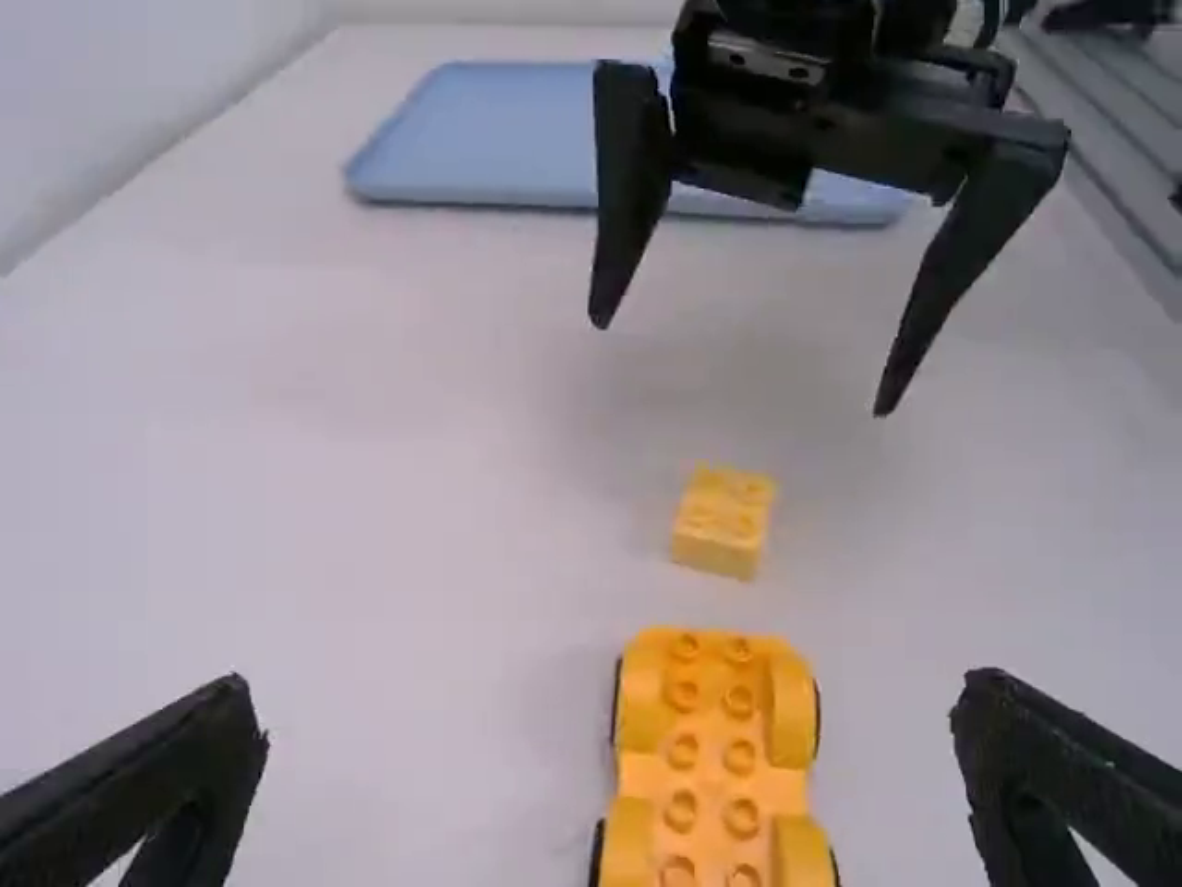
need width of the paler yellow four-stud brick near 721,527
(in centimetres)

3.2 cm.

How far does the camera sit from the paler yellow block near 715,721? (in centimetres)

20.8 cm.

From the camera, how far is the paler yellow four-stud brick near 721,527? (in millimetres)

260 mm.

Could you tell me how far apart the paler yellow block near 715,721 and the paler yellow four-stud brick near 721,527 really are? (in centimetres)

7.4 cm.

